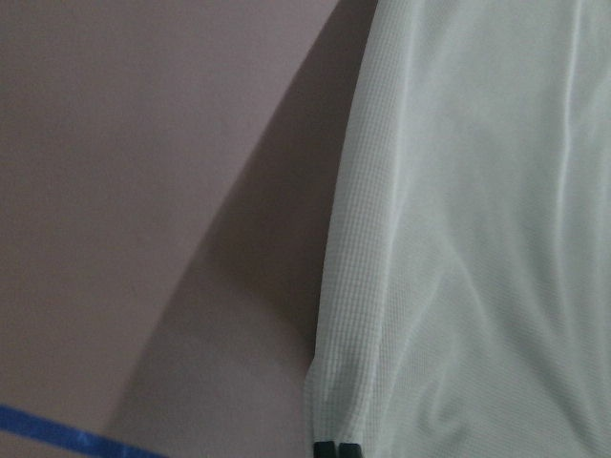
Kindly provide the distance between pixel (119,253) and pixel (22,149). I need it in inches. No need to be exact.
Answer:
In the real scene, pixel (119,253) and pixel (22,149) are separated by 2 in, point to point.
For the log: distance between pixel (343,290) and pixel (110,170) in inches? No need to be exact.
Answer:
The distance separating pixel (343,290) and pixel (110,170) is roughly 4 in.
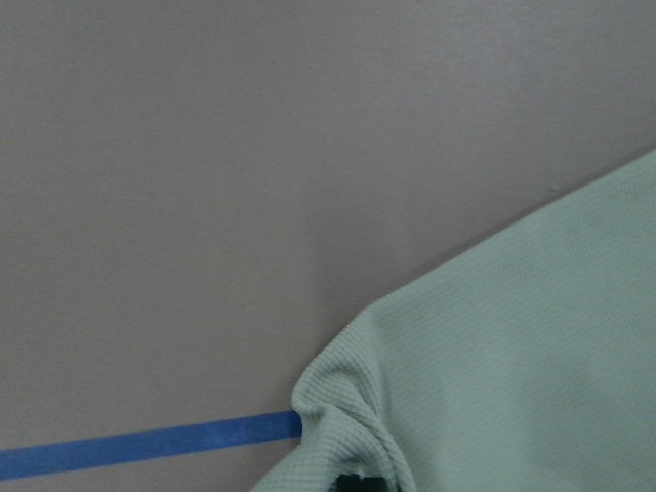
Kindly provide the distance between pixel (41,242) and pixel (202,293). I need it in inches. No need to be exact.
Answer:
In the real scene, pixel (41,242) and pixel (202,293) are separated by 2 in, point to point.
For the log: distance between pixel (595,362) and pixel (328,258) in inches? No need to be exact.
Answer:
The distance separating pixel (595,362) and pixel (328,258) is roughly 5 in.
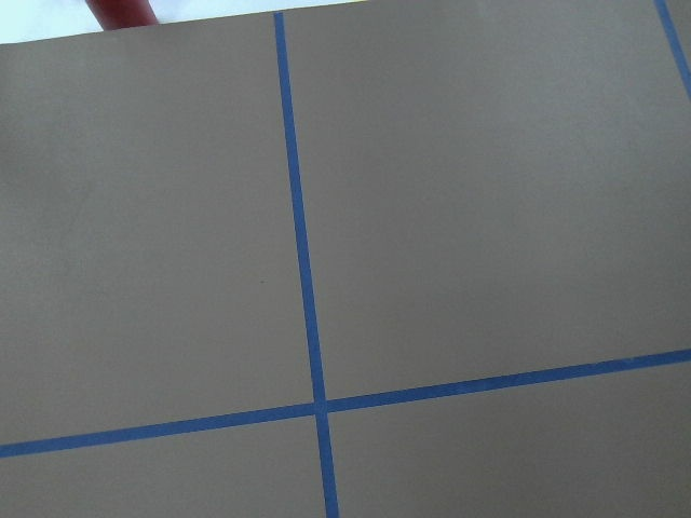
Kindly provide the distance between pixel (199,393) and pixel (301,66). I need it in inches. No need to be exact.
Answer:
In the real scene, pixel (199,393) and pixel (301,66) are separated by 13 in, point to point.
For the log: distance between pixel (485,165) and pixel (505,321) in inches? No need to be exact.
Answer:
The distance separating pixel (485,165) and pixel (505,321) is roughly 6 in.
